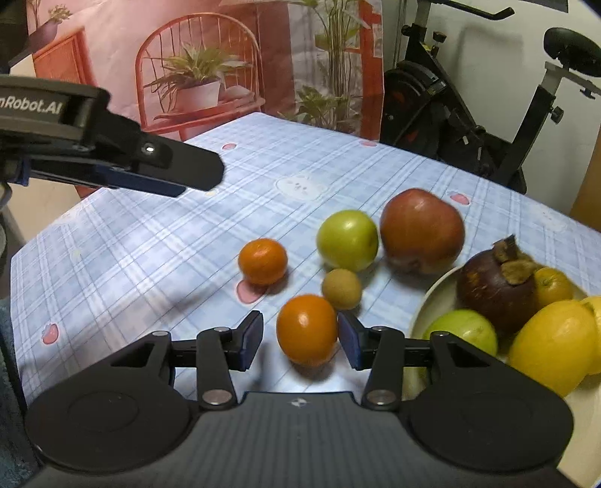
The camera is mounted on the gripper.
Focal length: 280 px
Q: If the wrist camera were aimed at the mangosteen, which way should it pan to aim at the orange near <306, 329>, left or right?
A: left
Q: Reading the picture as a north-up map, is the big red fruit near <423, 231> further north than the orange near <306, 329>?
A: yes
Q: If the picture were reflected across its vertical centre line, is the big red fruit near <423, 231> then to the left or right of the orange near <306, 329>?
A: left
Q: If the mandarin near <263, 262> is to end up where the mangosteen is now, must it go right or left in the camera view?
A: right
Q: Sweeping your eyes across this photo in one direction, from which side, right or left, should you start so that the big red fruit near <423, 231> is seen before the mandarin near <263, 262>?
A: right
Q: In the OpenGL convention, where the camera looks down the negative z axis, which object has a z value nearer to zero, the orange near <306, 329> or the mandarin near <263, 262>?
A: the orange
